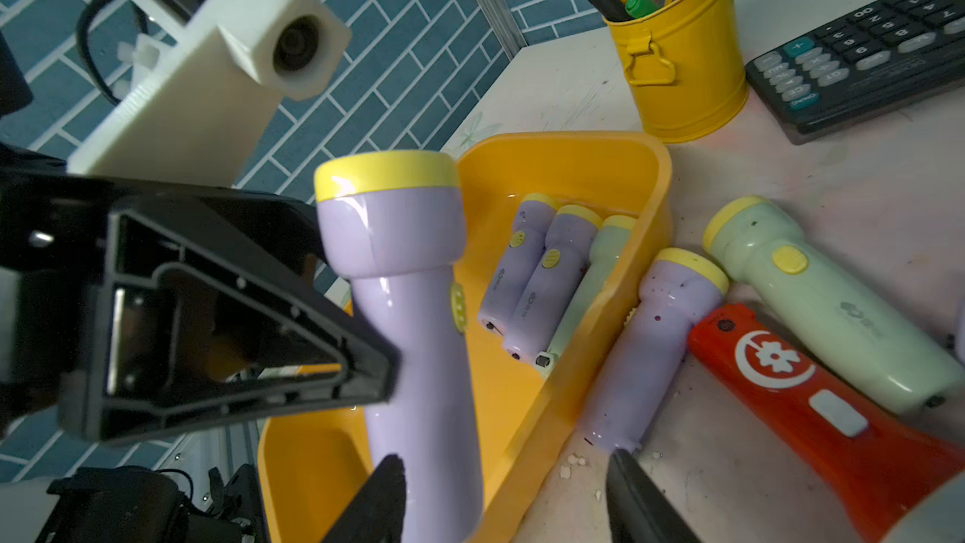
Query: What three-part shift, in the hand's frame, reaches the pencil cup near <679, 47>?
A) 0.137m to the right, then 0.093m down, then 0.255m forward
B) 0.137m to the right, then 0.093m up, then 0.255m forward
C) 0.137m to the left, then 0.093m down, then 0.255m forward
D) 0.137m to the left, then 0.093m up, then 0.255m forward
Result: B
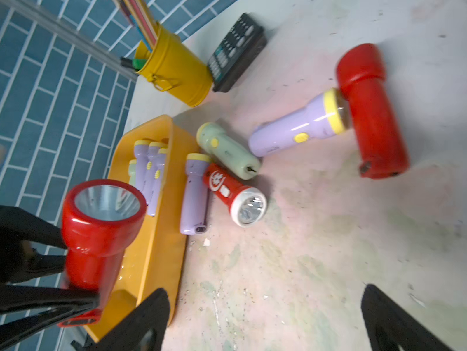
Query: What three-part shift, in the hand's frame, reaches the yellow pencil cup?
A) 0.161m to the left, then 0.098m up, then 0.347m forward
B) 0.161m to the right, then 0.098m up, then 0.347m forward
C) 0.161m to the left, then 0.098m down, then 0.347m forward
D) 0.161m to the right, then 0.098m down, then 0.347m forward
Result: A
